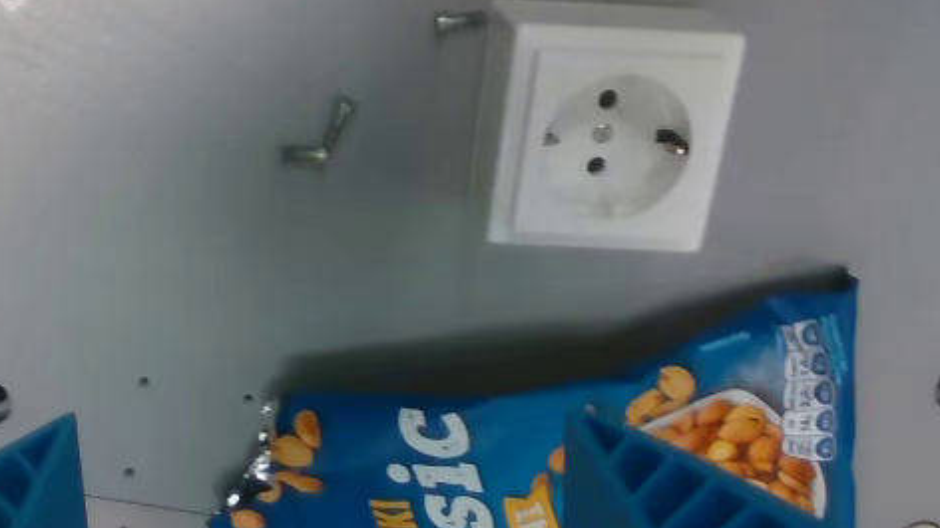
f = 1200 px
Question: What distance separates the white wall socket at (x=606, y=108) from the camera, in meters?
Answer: 0.345 meters

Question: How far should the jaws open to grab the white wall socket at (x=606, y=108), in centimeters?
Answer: 6.9 centimeters

